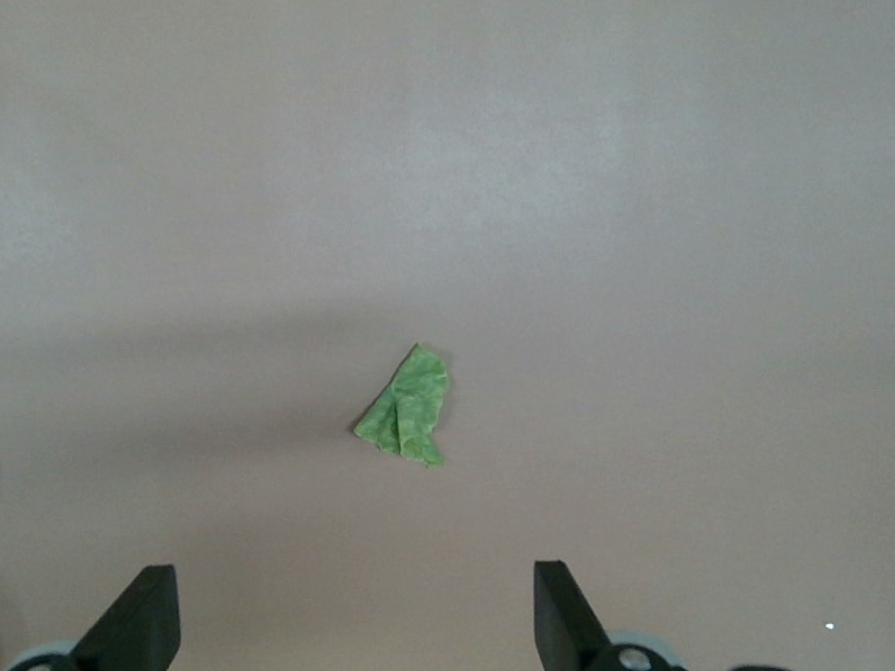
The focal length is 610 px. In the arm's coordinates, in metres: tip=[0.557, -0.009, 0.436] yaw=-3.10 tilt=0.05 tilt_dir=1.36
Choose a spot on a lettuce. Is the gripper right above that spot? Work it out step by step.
Lettuce: pixel (406, 410)
Going straight down, the gripper lands at: (388, 338)
Error right in the picture ≈ 0.017 m
Error up in the picture ≈ -0.071 m
Picture right, in the arm's axes = (cos(yaw), sin(yaw)) = (cos(-3.10), sin(-3.10)) = (-0.999, -0.042)
Picture up, in the arm's axes = (-sin(yaw), cos(yaw)) = (0.042, -0.999)
Move = error right · picture right + error up · picture up = 0.017 · (-0.999, -0.042) + (-0.071) · (0.042, -0.999) = (-0.020, 0.070) m
Target = tip + move = (0.557, -0.009) + (-0.020, 0.070) = (0.537, 0.061) m
Distance to move = √((-0.020)² + 0.070²) = 0.073 m
Lined up (within 0.02 m)? 0.073 ≥ 0.02, so no
